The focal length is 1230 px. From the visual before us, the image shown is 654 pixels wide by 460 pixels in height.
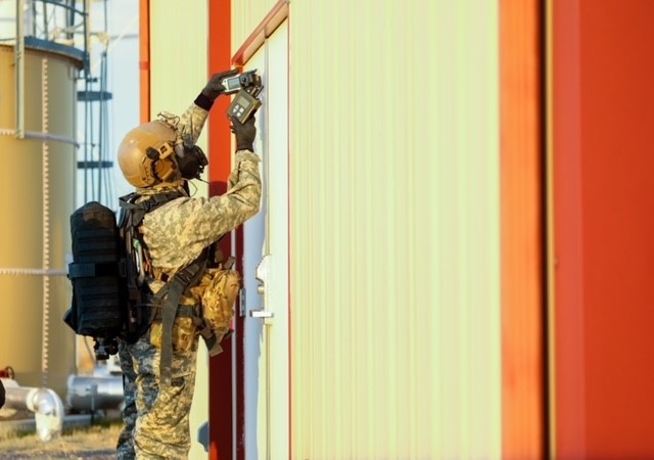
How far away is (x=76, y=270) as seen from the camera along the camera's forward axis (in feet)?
19.6

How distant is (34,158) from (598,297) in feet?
52.3

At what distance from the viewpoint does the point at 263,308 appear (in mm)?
6414

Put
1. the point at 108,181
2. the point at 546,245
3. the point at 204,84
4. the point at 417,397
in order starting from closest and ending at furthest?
1. the point at 546,245
2. the point at 417,397
3. the point at 204,84
4. the point at 108,181

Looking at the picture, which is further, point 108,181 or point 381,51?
point 108,181

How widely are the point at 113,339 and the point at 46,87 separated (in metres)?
12.7

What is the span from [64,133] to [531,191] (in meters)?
16.3

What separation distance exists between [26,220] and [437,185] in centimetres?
1503

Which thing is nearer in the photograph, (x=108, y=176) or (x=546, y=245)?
(x=546, y=245)

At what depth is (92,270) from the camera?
589 cm

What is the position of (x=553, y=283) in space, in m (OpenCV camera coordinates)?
(0.52, 0.12, 2.83)

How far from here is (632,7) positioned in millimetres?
2803

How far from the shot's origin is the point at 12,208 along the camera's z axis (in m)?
17.5

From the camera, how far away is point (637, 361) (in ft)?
9.14

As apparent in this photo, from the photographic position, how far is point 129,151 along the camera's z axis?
598 centimetres

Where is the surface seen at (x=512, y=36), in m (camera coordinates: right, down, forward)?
(0.44, -0.46, 2.91)

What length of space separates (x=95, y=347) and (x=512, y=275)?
3.82 m

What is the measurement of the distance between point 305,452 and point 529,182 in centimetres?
238

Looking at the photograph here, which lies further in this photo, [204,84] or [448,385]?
[204,84]

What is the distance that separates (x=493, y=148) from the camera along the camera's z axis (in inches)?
118

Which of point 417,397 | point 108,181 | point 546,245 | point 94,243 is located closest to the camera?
point 546,245

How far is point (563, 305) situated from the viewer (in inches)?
110

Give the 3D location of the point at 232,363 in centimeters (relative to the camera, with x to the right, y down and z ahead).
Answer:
(-56, 78, 722)
